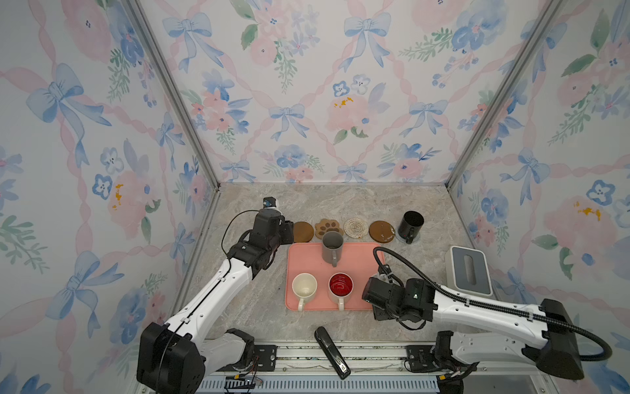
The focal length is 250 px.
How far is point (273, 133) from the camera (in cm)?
104.8
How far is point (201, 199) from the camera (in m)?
1.154
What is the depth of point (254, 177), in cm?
123.8
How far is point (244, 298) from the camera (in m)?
0.874
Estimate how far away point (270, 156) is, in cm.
113.7
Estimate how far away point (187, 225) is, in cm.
99.1
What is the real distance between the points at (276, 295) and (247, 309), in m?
0.106
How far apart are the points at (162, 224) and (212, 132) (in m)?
0.423
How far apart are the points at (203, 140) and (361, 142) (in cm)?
69.1
